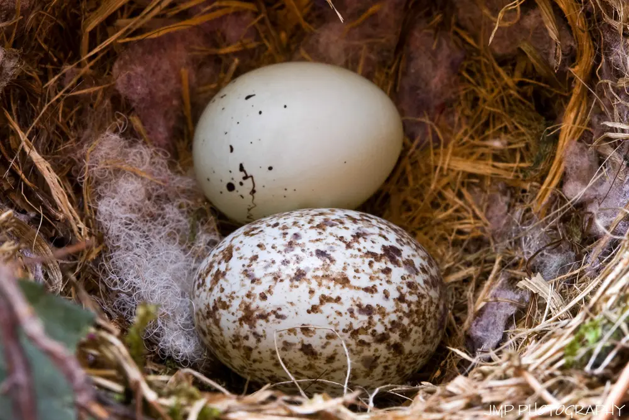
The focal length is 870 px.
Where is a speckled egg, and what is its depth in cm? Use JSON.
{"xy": [321, 295], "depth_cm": 7.5}
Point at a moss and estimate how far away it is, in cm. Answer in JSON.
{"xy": [139, 330], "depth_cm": 6.2}
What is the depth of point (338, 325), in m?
0.074
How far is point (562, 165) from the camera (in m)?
0.088
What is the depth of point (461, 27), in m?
0.098
